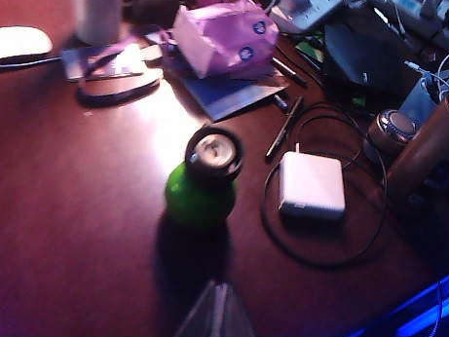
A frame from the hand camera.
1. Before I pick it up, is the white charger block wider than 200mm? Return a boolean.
false
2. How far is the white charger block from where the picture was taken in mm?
566
